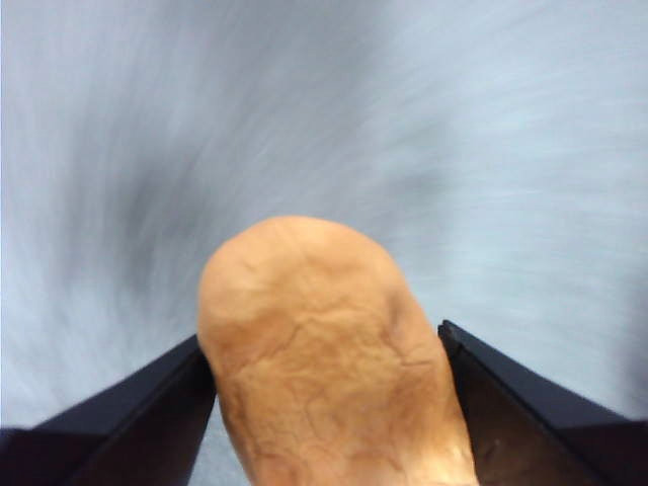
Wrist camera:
(1) I'd like the distance from the camera to the point at (552,327). (in mm)
Solution: 237 millimetres
(2) How much extra distance from the camera does the point at (149,271) have compared with the point at (311,239), in mm?
Solution: 86 millimetres
(3) Looking at this photo, what's the depth of the point at (556,242), in mm?
Solution: 238 millimetres
(4) Give the depth of the point at (97,300) relative to the camera. (in mm)
Solution: 186 millimetres
(5) Depth comparison between the point at (109,415) and the point at (591,164): which is farther?
Solution: The point at (591,164)
(6) Estimate the distance that separates the point at (556,242) and the point at (97,300). (in mm)
Solution: 217 millimetres
